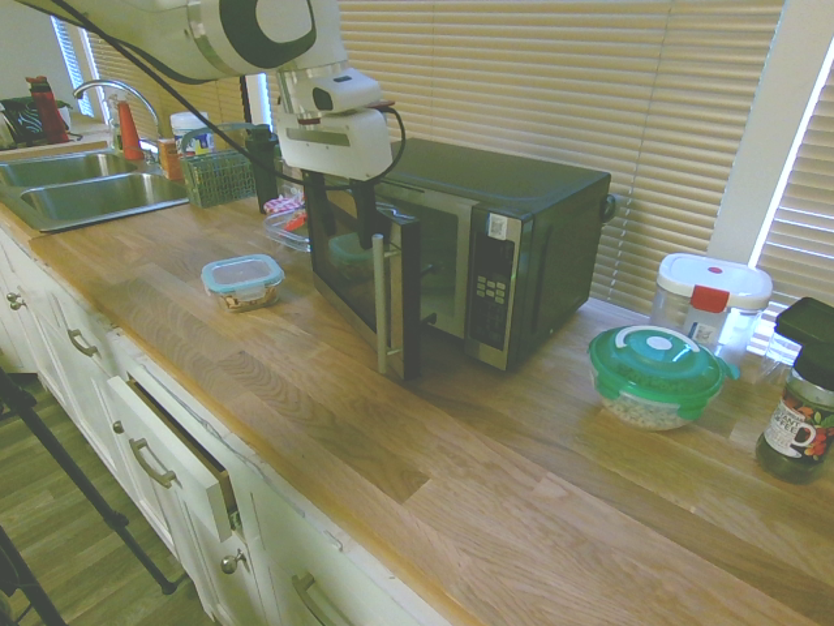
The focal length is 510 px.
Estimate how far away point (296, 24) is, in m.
0.502
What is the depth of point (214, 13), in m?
0.466
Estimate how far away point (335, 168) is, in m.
0.630
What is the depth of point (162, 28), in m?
0.509
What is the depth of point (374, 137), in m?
0.570
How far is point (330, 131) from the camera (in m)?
0.607
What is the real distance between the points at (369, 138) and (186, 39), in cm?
19.9
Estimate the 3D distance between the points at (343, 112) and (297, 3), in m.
0.109
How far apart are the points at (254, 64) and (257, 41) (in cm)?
2.5
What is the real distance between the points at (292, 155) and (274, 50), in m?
0.204
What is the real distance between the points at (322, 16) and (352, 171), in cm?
16.3
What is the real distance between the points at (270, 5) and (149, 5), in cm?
13.3
